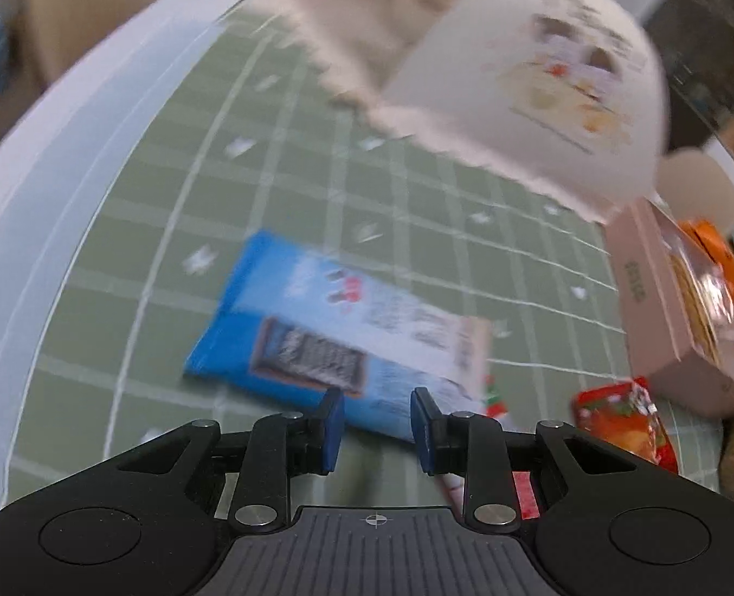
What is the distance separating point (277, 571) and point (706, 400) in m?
0.440

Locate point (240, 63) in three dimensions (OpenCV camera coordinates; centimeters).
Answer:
(-11.7, -21.5, 31.5)

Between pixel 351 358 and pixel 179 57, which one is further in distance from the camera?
pixel 179 57

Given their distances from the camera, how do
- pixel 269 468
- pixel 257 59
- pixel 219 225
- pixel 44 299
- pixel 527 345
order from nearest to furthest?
1. pixel 269 468
2. pixel 44 299
3. pixel 219 225
4. pixel 527 345
5. pixel 257 59

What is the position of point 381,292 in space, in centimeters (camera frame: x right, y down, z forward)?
(0.8, -0.3, 22.0)

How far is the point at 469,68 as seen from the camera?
13.09 inches

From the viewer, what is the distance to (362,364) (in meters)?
0.192

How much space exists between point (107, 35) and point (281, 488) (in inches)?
36.97

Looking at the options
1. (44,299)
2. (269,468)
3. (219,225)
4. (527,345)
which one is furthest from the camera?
(527,345)

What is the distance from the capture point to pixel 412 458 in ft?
0.636

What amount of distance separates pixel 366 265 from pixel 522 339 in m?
0.120

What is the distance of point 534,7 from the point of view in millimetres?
307

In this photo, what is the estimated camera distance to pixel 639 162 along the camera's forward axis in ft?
1.279

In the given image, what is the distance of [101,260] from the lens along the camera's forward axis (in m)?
0.182

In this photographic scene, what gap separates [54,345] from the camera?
15.1 cm

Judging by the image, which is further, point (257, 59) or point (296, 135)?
point (257, 59)

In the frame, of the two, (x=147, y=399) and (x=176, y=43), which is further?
(x=176, y=43)

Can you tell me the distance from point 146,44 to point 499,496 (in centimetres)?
42.7

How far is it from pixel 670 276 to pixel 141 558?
1.303 feet

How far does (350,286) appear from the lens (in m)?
0.215

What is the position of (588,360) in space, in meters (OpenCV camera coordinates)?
(0.175, 0.049, 0.284)

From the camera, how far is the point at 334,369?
0.186 meters

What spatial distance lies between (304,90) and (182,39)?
0.481 feet
